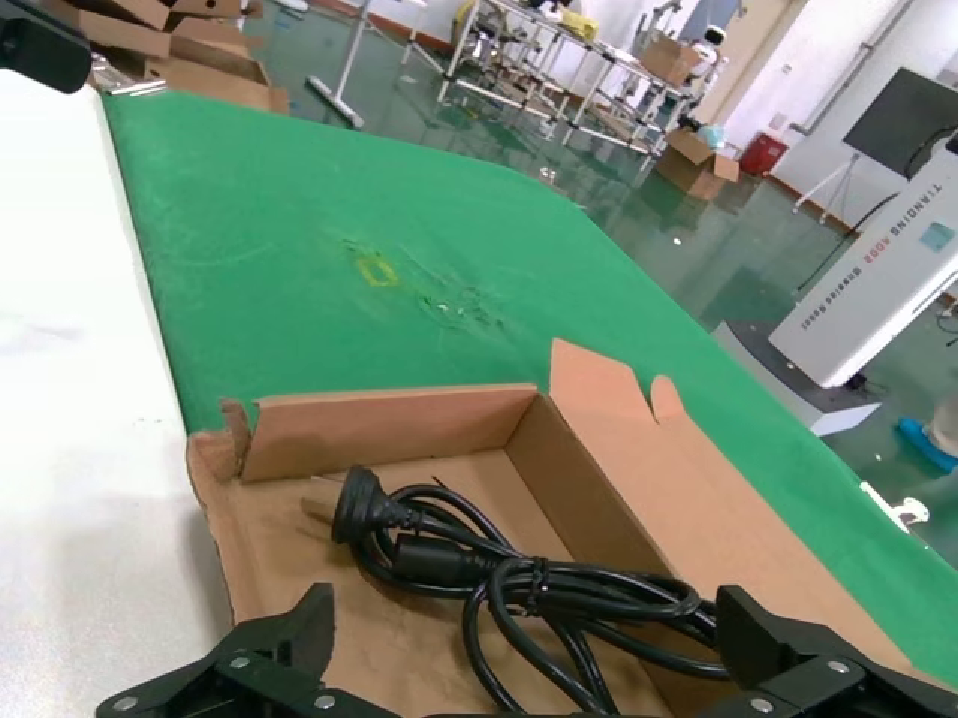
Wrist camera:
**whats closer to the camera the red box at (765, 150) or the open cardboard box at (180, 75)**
The nearer one is the open cardboard box.

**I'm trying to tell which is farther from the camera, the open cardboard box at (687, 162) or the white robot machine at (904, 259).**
That would be the open cardboard box.

